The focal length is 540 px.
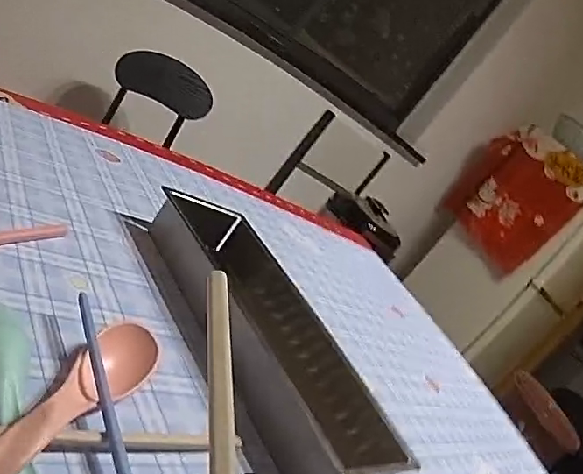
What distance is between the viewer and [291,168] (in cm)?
180.3

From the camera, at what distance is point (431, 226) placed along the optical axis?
93.96 inches

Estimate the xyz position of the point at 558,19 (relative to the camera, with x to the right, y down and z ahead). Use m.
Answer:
(1.111, -0.956, 1.929)

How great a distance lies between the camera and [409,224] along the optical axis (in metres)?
2.317

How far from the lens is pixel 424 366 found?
0.647m

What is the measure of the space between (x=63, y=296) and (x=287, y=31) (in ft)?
4.906

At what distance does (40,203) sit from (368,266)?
0.582m

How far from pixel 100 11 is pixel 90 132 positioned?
79.7 centimetres

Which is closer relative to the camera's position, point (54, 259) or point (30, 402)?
point (30, 402)

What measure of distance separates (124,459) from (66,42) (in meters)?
1.230

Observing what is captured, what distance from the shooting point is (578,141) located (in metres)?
1.968

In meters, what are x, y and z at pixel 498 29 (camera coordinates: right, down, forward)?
(0.815, -0.846, 1.909)

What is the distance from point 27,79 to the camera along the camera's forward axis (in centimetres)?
118.8

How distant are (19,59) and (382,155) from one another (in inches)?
50.52

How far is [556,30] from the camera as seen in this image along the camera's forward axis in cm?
195.9

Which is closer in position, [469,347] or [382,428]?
[382,428]

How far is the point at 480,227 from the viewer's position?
2084 millimetres

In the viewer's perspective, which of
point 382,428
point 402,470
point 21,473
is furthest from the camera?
point 382,428

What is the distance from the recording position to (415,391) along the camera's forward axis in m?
0.562

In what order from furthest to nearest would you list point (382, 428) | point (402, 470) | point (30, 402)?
point (382, 428) > point (402, 470) > point (30, 402)

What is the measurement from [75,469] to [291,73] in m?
1.501

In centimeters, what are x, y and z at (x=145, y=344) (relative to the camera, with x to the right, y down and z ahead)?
(-8.0, 5.8, 28.5)

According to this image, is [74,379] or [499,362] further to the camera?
[499,362]
